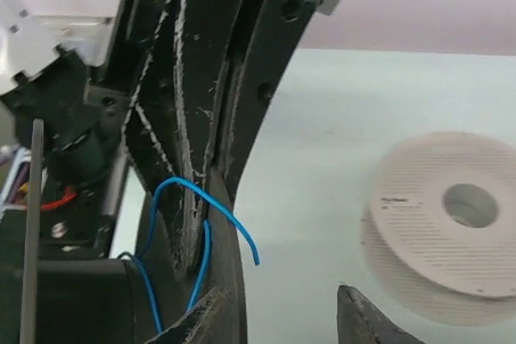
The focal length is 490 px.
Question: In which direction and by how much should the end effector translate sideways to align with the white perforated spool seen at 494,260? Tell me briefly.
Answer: Should be 18.9 cm right.

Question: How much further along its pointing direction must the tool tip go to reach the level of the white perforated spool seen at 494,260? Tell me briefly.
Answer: 18.4 cm ahead.

